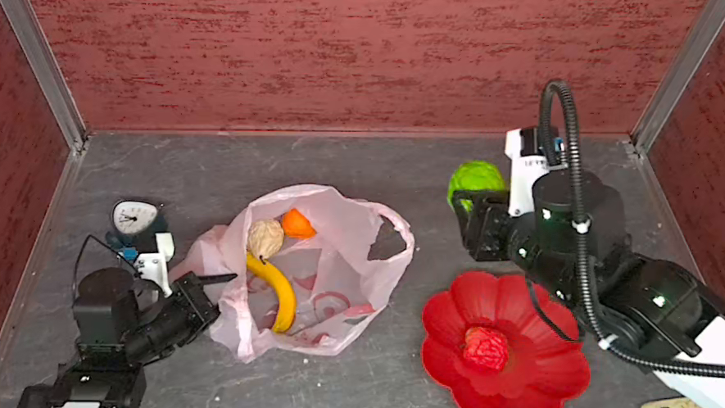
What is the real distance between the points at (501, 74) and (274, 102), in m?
0.454
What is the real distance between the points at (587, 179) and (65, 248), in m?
0.901
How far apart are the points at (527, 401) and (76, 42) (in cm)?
99.1
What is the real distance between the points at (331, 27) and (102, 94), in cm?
48.9
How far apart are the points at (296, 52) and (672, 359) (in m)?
0.829
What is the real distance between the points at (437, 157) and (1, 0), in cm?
83.7
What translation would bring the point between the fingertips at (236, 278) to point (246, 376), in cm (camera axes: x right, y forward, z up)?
0.1, 9.4, -16.4
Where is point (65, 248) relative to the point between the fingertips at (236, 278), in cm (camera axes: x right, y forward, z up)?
-34.8, 25.1, 1.7
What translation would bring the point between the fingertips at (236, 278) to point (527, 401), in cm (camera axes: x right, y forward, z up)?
42.3, 7.1, -19.4
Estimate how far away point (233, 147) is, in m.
1.222
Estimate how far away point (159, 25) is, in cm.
106.7
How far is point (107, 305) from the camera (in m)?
0.616
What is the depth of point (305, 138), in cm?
124.2
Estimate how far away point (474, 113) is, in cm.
123.0
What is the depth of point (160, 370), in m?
0.908
